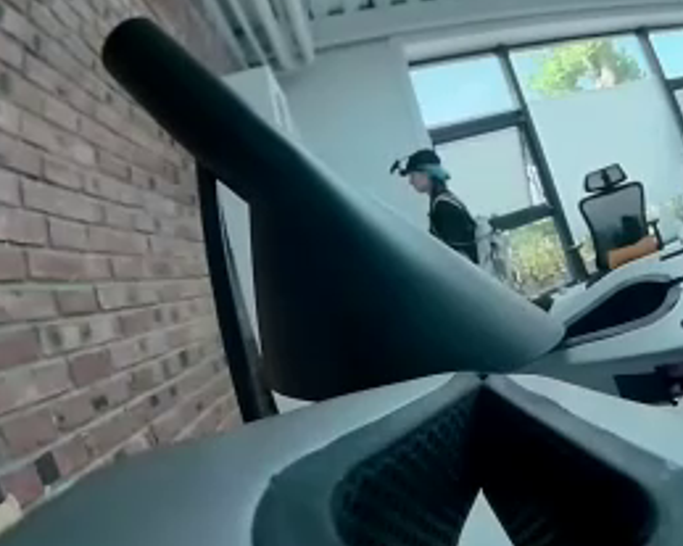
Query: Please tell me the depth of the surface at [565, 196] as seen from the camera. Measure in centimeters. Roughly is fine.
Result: 285
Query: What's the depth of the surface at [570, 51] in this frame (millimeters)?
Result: 2751
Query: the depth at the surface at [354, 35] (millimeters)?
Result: 2660
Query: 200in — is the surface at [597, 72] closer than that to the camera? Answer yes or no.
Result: Yes.
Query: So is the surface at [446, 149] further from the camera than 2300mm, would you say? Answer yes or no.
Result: Yes.
